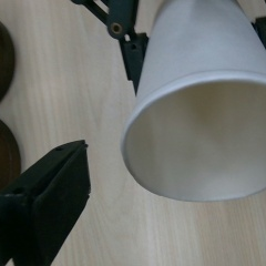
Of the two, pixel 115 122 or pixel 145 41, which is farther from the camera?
pixel 115 122

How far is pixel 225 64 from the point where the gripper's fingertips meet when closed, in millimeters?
53

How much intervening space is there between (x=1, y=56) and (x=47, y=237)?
0.731ft

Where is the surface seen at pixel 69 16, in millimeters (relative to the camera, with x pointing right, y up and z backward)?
(-58, 110, -237)

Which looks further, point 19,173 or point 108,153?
point 19,173

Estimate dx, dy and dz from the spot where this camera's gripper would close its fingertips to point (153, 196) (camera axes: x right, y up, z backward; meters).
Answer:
(-0.011, -0.045, -0.089)

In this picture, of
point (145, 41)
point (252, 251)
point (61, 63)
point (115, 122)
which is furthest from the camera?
point (61, 63)

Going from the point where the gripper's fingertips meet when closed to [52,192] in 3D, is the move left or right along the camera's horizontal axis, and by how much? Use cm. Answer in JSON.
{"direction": "left", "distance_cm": 5.0}

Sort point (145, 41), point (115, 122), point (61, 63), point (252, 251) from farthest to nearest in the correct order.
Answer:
point (61, 63) → point (115, 122) → point (252, 251) → point (145, 41)

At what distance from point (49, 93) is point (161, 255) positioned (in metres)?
0.17

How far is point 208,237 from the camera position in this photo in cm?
18.2

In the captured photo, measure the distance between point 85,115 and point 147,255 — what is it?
0.429 feet

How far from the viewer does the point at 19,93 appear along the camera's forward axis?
25.0cm

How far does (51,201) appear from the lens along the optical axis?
2.83 inches

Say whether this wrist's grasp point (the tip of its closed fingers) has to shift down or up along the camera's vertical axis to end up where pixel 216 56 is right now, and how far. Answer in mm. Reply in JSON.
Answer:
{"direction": "up", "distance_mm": 31}

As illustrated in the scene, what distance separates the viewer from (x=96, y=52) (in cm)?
22.5

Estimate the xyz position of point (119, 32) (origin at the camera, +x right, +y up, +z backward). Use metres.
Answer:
(-0.006, 0.048, -0.117)

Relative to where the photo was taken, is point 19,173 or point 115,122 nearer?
point 115,122

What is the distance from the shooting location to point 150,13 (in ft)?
0.69

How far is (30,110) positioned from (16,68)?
45 millimetres

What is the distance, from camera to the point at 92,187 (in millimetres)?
218

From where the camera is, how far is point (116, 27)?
119 millimetres

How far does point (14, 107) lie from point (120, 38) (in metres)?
0.17

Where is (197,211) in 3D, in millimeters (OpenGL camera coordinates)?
(52, -63, -187)

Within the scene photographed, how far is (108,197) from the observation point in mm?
213

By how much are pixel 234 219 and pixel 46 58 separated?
22.1cm

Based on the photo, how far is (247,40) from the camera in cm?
7.8
